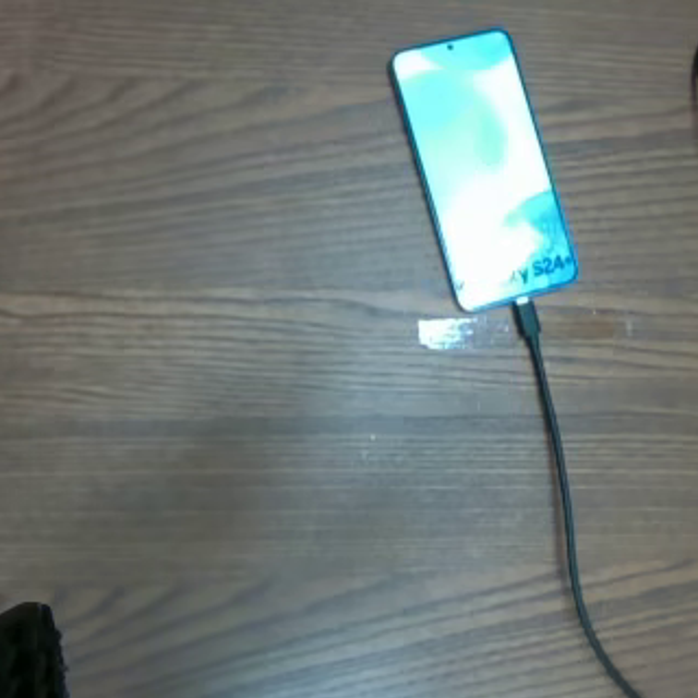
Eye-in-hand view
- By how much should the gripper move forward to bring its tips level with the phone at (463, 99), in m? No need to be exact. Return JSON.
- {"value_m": 0.38}
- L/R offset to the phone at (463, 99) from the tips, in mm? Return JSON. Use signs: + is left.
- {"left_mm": -34}
